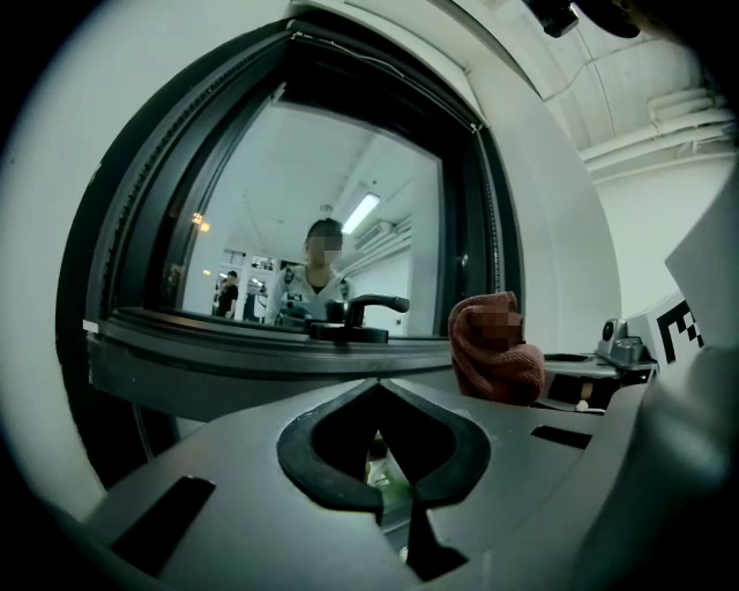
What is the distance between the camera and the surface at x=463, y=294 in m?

0.445 m

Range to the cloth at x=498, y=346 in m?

0.094 m

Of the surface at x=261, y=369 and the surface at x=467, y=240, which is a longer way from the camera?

The surface at x=467, y=240

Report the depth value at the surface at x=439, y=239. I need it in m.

0.558 m

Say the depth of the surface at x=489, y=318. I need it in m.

0.101 m

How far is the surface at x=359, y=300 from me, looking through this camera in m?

0.233 m

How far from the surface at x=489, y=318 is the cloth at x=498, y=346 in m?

0.019 m

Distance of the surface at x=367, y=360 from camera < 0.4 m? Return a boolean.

True

